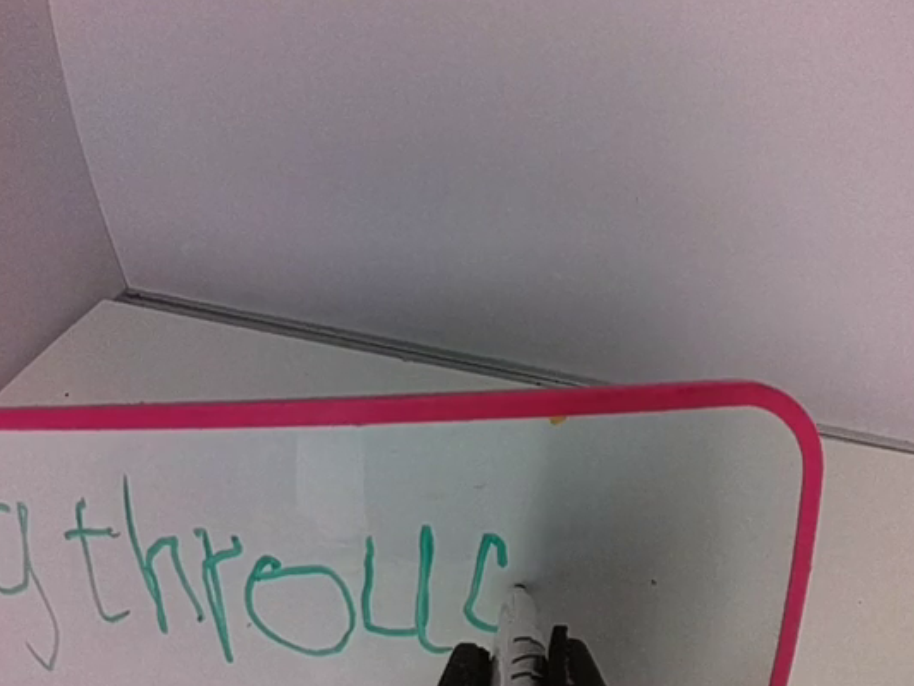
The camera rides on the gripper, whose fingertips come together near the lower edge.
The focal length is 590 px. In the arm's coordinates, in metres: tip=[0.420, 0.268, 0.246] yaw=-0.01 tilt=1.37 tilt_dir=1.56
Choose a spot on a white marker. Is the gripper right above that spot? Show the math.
White marker: pixel (522, 679)
Where the gripper would land: (528, 666)
Gap right in the picture ≈ -0.001 m
Gap up in the picture ≈ -0.008 m
Picture right, in the arm's axes = (cos(yaw), sin(yaw)) = (cos(-0.01), sin(-0.01)) = (1.000, -0.010)
Picture up, in the arm's axes = (-sin(yaw), cos(yaw)) = (0.010, 1.000)
Move = gap right × picture right + gap up × picture up = -0.001 × (1.000, -0.010) + (-0.008) × (0.010, 1.000) = (-0.001, -0.008) m
Target = tip + move = (0.420, 0.268) + (-0.001, -0.008) = (0.419, 0.260) m
Distance to move = √((-0.001)² + (-0.008)²) = 0.008 m
Lined up (within 0.02 m)? 0.008 < 0.02, so yes
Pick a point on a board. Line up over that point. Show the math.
Board: pixel (667, 523)
Where the gripper would land: (528, 666)
Gap right in the picture ≈ 0.037 m
Gap up in the picture ≈ 0.047 m
Picture right, in the arm's axes = (cos(yaw), sin(yaw)) = (cos(-0.01), sin(-0.01)) = (1.000, -0.010)
Picture up, in the arm's axes = (-sin(yaw), cos(yaw)) = (0.010, 1.000)
Move = gap right × picture right + gap up × picture up = 0.037 × (1.000, -0.010) + 0.047 × (0.010, 1.000) = (0.037, 0.047) m
Target = tip + move = (0.420, 0.268) + (0.037, 0.047) = (0.457, 0.315) m
Distance to move = √(0.037² + 0.047²) = 0.060 m
Lined up before moving (within 0.02 m)? 0.060 ≥ 0.02, so no
